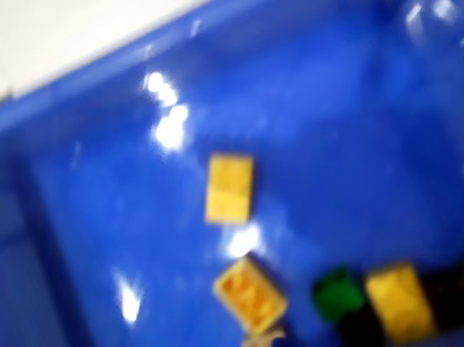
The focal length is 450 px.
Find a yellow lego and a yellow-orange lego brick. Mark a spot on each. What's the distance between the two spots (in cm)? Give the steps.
Yellow lego: pixel (395, 292), depth ≈ 19.3 cm
Yellow-orange lego brick: pixel (230, 174), depth ≈ 21.2 cm
Gap across the image ≈ 8.5 cm
Depth gap = 21.2 - 19.3 = 1.9 cm
Straight-line distance = √(gap across the image² + depth gap²) = √(8.5² + 1.9²) = 8.7 cm
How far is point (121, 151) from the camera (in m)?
0.23
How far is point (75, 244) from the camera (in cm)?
24.0
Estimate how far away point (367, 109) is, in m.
0.20
